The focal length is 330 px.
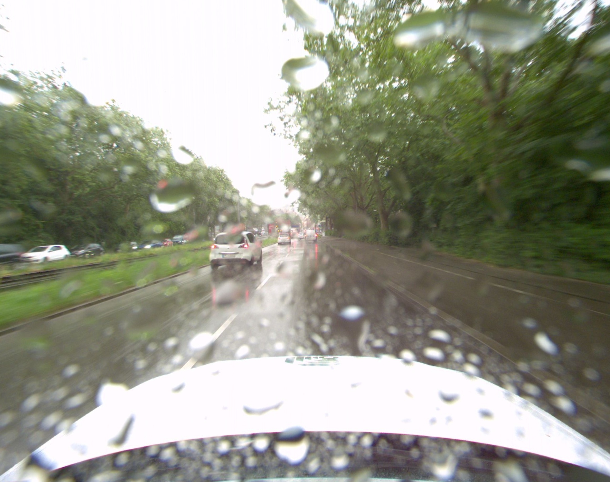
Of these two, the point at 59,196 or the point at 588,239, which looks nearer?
the point at 588,239

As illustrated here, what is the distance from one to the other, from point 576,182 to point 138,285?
11727 millimetres

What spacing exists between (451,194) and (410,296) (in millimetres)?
11121

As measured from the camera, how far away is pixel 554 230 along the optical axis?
8.55m

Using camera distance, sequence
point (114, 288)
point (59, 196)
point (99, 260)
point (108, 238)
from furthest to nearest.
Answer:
point (108, 238) → point (59, 196) → point (99, 260) → point (114, 288)

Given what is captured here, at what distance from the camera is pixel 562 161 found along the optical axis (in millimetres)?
8020

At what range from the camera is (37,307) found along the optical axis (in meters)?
6.30

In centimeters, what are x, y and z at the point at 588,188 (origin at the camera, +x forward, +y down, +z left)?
(823, -132, -717)

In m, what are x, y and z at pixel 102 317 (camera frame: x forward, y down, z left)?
(8.22, 1.86, 5.02)

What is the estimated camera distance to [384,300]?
24.2ft

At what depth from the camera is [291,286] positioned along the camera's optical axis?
957 centimetres

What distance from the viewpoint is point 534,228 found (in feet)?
33.4

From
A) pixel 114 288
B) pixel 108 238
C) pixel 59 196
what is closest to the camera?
pixel 114 288

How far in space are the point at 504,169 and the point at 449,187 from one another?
6.23 metres

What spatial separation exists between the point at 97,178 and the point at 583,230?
5151cm

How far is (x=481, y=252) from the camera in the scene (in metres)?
13.4

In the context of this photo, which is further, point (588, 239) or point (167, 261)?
point (167, 261)

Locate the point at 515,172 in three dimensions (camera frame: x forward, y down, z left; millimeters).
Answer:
(9367, -1955, -6061)

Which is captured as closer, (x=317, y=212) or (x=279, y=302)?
(x=279, y=302)

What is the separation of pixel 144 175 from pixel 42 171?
10.5m

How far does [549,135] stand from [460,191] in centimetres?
474

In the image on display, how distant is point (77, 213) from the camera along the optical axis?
122ft

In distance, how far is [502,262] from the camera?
10.6m
